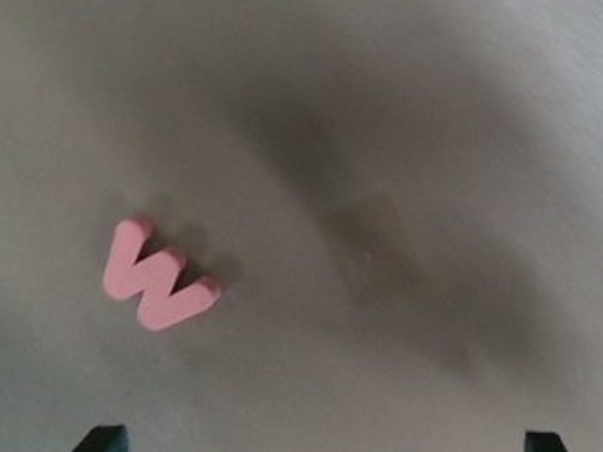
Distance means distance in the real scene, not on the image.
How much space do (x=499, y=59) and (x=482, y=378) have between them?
9.4 cm

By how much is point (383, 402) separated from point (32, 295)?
117 mm

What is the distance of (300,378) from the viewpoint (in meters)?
0.21

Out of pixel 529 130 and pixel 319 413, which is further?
pixel 319 413

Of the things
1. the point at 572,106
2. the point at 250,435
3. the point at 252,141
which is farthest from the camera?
the point at 250,435

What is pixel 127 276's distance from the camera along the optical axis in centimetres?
20.9

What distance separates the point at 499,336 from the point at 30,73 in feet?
0.52

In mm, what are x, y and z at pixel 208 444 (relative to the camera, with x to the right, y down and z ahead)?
(-30, 71, 225)

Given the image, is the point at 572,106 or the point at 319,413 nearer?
the point at 572,106

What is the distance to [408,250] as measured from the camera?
0.19 meters

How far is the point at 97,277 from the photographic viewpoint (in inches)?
8.63

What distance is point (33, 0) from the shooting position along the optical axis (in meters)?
0.20

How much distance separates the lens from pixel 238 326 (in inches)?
8.37

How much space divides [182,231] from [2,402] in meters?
0.09

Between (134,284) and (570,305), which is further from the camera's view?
(134,284)

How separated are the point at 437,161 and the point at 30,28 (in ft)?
0.41

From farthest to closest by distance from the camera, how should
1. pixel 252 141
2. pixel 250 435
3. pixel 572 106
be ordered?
pixel 250 435, pixel 252 141, pixel 572 106

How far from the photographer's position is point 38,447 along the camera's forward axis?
240mm

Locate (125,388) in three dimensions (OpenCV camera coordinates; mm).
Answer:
(-56, 53, 227)

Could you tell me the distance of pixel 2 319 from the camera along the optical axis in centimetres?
23.1

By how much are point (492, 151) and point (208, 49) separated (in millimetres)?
85

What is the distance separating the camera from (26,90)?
0.21 m

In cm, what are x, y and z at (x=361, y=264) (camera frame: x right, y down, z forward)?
(1.8, 1.1, 19.9)
